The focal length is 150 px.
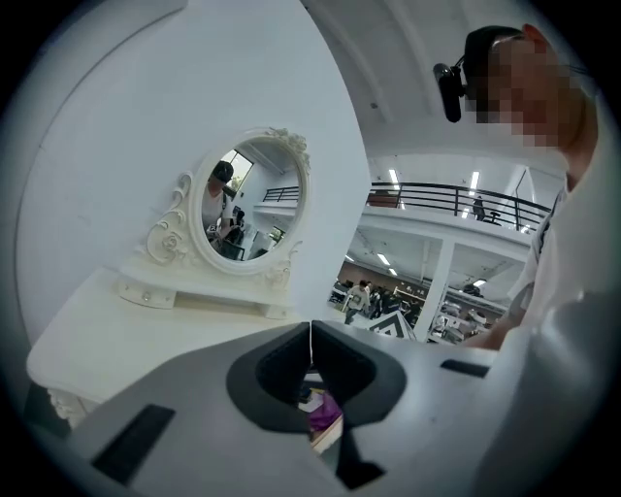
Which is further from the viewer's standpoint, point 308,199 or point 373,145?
point 373,145

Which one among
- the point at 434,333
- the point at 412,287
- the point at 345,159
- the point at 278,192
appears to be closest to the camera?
the point at 278,192

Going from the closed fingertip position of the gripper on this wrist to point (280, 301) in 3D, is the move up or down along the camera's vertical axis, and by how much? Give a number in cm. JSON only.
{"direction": "down", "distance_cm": 20.0}

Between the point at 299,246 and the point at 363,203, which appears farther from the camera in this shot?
the point at 363,203

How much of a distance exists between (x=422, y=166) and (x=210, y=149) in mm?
5373

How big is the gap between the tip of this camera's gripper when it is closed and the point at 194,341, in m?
0.402

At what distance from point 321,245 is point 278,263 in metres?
0.342

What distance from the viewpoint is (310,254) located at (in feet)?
2.994

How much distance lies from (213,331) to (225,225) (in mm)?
394

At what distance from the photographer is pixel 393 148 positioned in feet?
11.548

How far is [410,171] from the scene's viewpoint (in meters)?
3.878

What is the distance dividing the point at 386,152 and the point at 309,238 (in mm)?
4738

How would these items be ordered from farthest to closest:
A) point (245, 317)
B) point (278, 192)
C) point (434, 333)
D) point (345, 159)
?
point (434, 333)
point (345, 159)
point (278, 192)
point (245, 317)

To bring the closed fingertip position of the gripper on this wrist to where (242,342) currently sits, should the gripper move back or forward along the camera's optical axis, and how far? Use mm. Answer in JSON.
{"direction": "back", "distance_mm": 39}

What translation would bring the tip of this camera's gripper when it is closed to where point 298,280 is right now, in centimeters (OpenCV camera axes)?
(-7.9, 13.9, 77.6)

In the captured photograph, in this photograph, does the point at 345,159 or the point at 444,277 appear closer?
the point at 345,159

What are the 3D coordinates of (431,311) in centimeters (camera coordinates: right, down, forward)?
(194.4, 100.0, 184.9)

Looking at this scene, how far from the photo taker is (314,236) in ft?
2.935

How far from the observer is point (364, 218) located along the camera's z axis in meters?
3.221

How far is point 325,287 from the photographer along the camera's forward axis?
3.762 feet

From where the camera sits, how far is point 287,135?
0.572 metres

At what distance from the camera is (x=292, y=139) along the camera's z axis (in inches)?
23.26

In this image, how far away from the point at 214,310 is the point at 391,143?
5277 millimetres

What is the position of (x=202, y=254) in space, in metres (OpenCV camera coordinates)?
(-0.397, 0.022, 0.471)

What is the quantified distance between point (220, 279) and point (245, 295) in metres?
0.125

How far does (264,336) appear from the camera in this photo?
0.080 metres

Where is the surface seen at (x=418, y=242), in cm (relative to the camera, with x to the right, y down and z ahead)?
(240.9, -14.7, 281.6)
